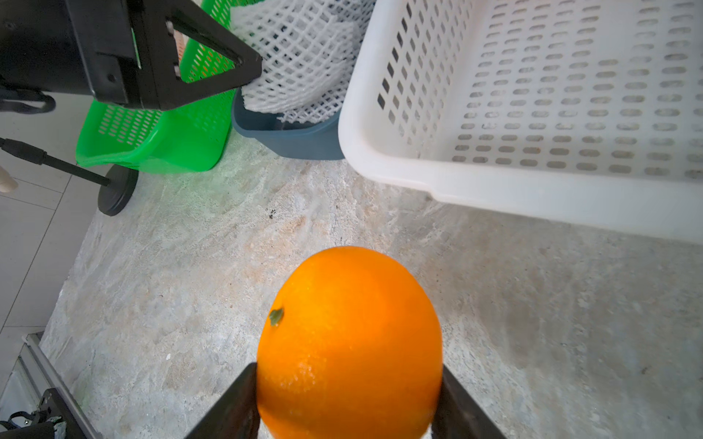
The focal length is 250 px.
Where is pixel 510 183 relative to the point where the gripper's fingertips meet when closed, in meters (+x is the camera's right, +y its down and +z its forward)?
(0.068, -0.069, 0.004)

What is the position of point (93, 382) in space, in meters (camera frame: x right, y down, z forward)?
(-0.385, 0.218, 0.383)

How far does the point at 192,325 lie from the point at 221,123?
0.867 feet

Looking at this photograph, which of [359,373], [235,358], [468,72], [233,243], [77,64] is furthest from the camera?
[233,243]

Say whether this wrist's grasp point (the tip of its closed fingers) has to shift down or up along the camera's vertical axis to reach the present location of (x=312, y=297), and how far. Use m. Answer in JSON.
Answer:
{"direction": "up", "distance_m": 0.031}

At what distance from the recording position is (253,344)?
0.869ft

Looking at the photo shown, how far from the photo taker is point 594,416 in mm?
142

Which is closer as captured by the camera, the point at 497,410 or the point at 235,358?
the point at 497,410

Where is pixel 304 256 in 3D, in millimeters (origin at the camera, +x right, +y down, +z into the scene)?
(-39, 25, 264)

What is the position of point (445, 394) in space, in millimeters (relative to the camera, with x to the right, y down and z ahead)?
(33, 47, 77)

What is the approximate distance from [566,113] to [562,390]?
177 millimetres

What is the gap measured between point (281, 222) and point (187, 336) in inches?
7.25

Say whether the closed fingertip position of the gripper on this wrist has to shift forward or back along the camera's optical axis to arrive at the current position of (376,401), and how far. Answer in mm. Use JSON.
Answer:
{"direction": "back", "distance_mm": 24}

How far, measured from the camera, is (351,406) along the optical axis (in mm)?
70

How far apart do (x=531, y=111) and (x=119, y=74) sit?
0.283 metres

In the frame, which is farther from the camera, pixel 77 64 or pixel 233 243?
pixel 233 243

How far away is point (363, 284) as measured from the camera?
81mm

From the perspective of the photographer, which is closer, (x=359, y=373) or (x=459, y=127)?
(x=359, y=373)

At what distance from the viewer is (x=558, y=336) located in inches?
6.20

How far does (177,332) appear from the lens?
325 millimetres

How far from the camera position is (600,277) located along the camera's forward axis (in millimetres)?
155

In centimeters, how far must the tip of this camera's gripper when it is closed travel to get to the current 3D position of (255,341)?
20.1

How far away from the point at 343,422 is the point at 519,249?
0.566 feet

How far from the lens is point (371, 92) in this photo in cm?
14.8

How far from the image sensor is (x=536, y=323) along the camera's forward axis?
0.537 ft

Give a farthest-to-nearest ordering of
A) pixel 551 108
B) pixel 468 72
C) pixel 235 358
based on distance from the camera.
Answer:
pixel 235 358 > pixel 468 72 > pixel 551 108

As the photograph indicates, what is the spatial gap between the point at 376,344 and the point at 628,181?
0.324ft
